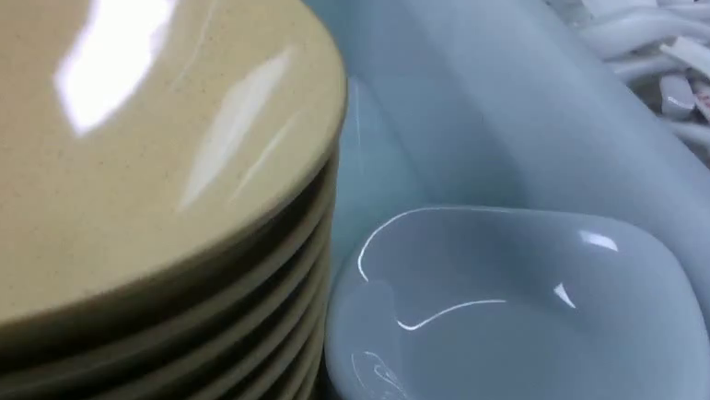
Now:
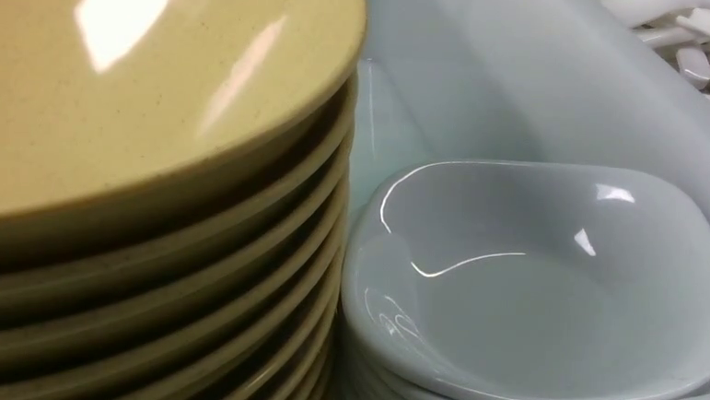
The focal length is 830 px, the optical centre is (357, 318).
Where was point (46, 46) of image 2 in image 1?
[32, 95]
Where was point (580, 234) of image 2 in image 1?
[560, 288]
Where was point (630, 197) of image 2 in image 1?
[612, 245]
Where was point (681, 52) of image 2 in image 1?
[665, 79]
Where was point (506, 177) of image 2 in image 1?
[489, 222]
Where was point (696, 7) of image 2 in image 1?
[679, 36]
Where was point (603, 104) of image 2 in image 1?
[586, 148]
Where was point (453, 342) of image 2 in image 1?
[435, 393]
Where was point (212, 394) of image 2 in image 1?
out of view
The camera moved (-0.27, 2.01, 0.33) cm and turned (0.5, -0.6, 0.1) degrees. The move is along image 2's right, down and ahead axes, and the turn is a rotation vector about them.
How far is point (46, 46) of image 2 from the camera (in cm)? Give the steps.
Same point in image 1: (32, 95)
Lens distortion: small
With the camera's turn undone = (32, 95) rotated by (-0.5, 0.6, -0.1) degrees = (42, 104)
Shift in y = 104 - 46 = 58 px
Pixels from centre = 104 - 318 = -214 px
Depth = (focal length * move down - pixels from centre * move ahead) / shift = (830 * 2.01 - (-214) * 0.33) / 58 = (1668.3 - (-70.62)) / 58 = 1738.92 / 58 = 30.0 cm
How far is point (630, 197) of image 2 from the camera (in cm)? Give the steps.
Same point in image 1: (612, 245)
Lens distortion: small
With the camera's turn undone = (612, 245) rotated by (-0.5, 0.6, -0.1) degrees = (621, 252)
Shift in y = 252 - 197 = 55 px
Pixels from centre = 252 - 318 = -66 px
Depth = (focal length * move down - pixels from centre * move ahead) / shift = (830 * 2.01 - (-66) * 0.33) / 55 = (1668.3 - (-21.78)) / 55 = 1690.08 / 55 = 30.7 cm
